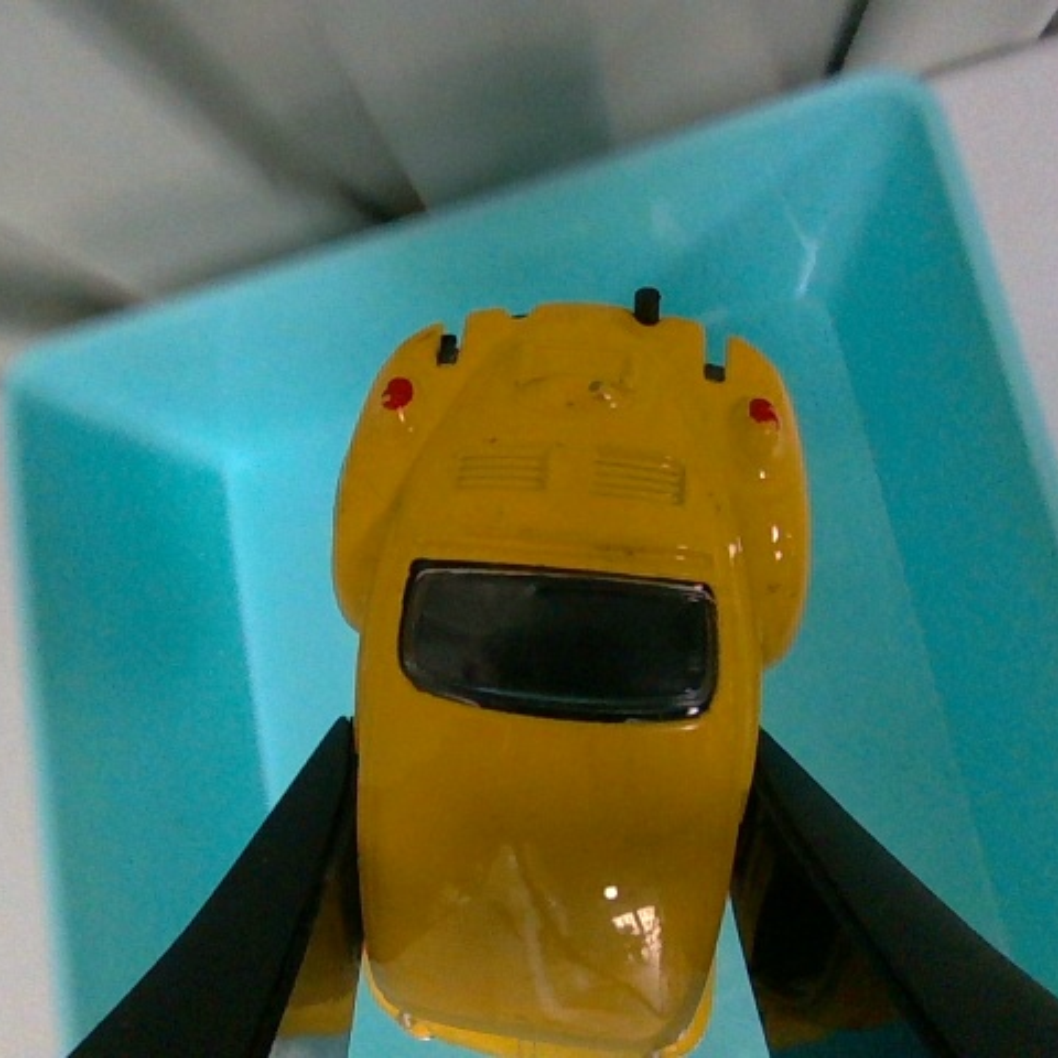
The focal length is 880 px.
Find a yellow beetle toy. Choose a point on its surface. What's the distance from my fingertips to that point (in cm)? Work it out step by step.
Where the fingertips would meet: pixel (523, 727), depth ≈ 10.2 cm
Yellow beetle toy: pixel (558, 838), depth ≈ 7.4 cm
Ahead = object depth - fingertip depth = 7.4 - 10.2 = -2.8 cm
Right of the fingertips ≈ 0.1 cm
Down from the fingertips ≈ 0.4 cm
Straight-line distance = √(ahead² + right² + down²) = √((-2.8)² + 0.1² + 0.4²) = 2.8 cm
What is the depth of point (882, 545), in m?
0.262
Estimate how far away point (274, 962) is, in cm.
6.4
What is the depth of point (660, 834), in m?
0.074
